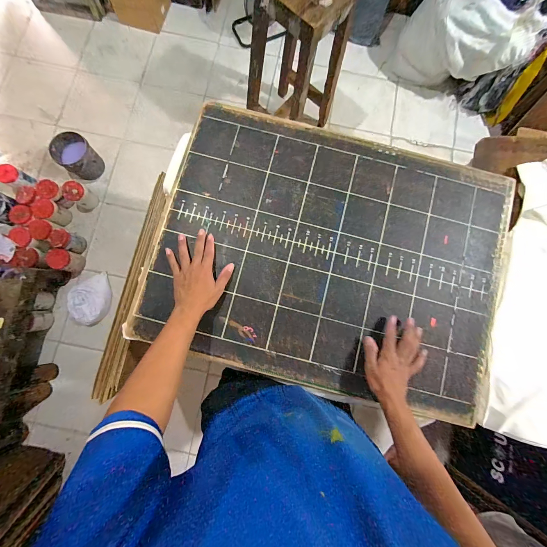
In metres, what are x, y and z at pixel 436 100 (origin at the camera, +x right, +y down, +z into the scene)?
(1.071, -1.130, 1.698)

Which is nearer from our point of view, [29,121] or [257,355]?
[257,355]

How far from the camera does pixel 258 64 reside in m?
1.141

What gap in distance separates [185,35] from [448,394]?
7.804 feet

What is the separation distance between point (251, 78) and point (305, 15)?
40.2 cm

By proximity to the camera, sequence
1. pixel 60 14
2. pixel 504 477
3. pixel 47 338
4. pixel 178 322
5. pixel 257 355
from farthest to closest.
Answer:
pixel 60 14
pixel 47 338
pixel 504 477
pixel 257 355
pixel 178 322

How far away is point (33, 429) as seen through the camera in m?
1.297

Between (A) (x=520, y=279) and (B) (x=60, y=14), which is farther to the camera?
(B) (x=60, y=14)

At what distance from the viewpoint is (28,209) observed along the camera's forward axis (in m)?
1.320

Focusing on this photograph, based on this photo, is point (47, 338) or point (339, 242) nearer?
point (339, 242)

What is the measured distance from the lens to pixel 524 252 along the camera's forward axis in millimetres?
708

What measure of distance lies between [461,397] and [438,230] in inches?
14.98

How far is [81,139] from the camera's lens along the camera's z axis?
1386mm

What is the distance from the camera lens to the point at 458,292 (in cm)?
61.4

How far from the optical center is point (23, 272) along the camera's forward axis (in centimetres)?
120.2

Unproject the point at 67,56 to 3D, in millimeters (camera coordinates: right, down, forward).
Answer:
(-1415, -1488, 1723)

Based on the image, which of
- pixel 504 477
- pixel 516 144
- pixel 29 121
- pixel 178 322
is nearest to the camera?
pixel 178 322

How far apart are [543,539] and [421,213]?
4.811ft

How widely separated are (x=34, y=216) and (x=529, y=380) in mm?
2118

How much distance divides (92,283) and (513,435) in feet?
5.826

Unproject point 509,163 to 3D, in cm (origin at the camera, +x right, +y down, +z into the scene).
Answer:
(67.3, -31.3, 74.6)

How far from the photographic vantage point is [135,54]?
5.406 feet

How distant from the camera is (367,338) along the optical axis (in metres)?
0.568
